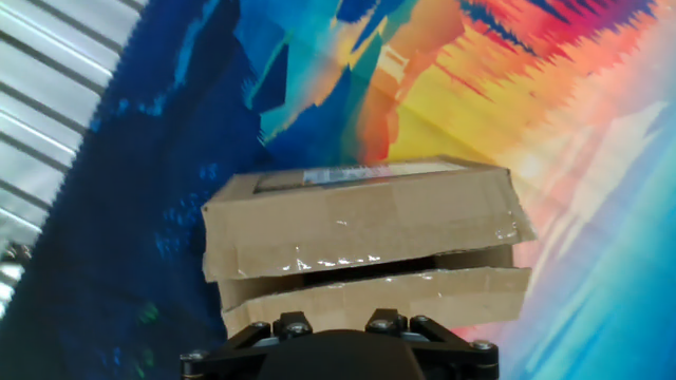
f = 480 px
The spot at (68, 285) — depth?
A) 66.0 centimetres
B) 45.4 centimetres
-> B)
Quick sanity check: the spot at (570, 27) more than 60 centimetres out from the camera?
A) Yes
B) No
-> B)
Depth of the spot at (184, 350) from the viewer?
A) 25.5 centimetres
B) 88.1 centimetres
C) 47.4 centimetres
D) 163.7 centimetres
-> C)
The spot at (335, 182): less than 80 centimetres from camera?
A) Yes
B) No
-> A)
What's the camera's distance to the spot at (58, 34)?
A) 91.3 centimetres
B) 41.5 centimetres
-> B)
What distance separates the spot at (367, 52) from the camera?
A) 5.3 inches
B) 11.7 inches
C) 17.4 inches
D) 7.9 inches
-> C)
